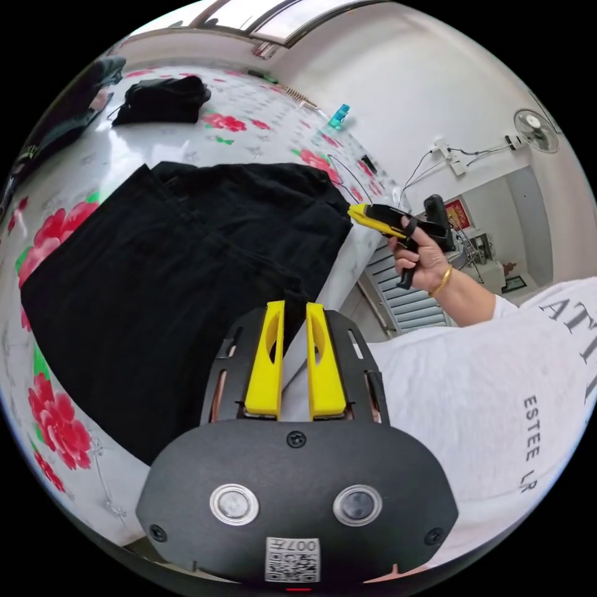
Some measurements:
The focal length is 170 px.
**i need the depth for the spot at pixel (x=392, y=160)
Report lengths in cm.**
102.1

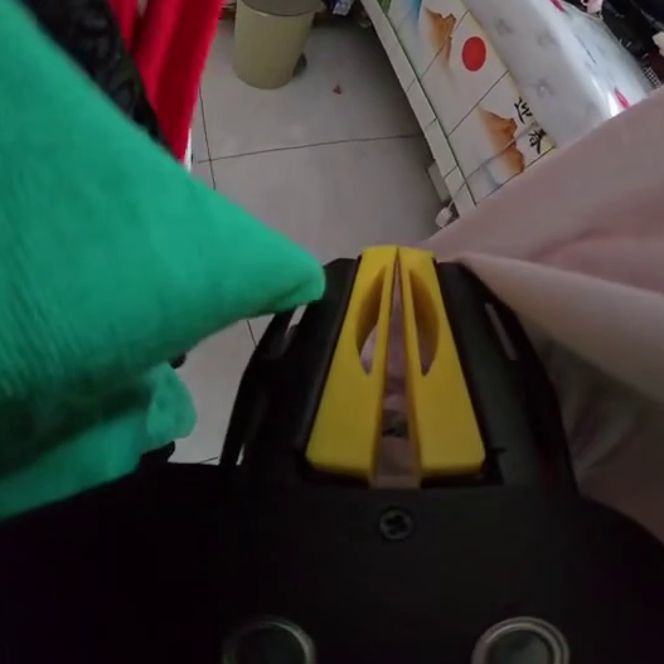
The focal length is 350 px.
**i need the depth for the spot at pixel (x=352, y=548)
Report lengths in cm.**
5.3

